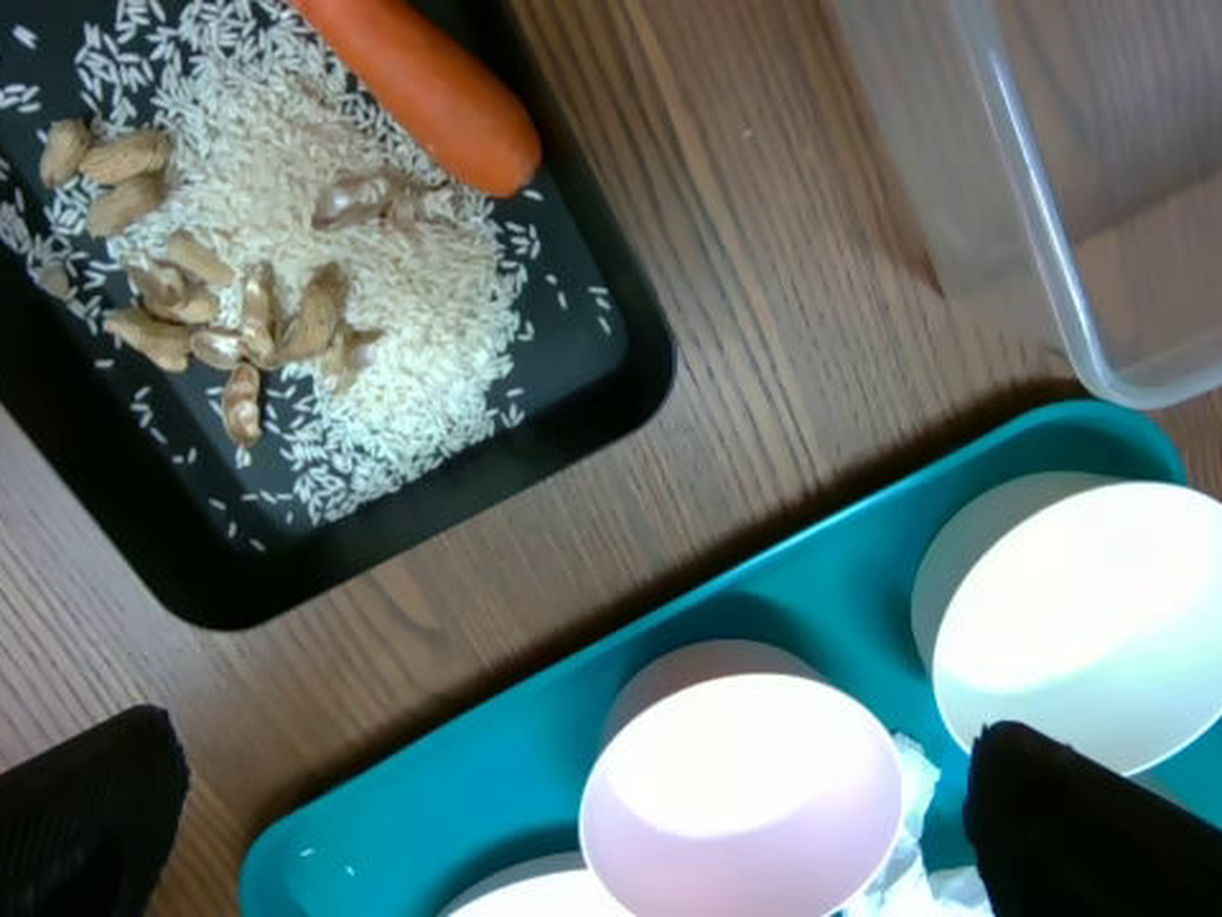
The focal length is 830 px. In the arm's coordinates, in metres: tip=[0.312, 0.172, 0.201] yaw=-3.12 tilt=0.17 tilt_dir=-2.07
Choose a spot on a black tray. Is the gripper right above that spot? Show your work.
Black tray: at (602, 357)
Spot straight below the gripper: (527, 376)
Error right in the image ≈ 0.026 m
Error up in the image ≈ 0.006 m
Image right, in the arm's axes = (cos(yaw), sin(yaw)) = (cos(-3.12), sin(-3.12)) = (-1.000, -0.022)
Image up, in the arm's axes = (-sin(yaw), cos(yaw)) = (0.022, -1.000)
Move = error right × image right + error up × image up = 0.026 × (-1.000, -0.022) + 0.006 × (0.022, -1.000) = (-0.026, -0.007) m
Target = tip + move = (0.312, 0.172) + (-0.026, -0.007) = (0.286, 0.165) m
Length of the move = √((-0.026)² + (-0.007)²) = 0.027 m
Lined up (within 0.02 m)? 0.027 ≥ 0.02, so no
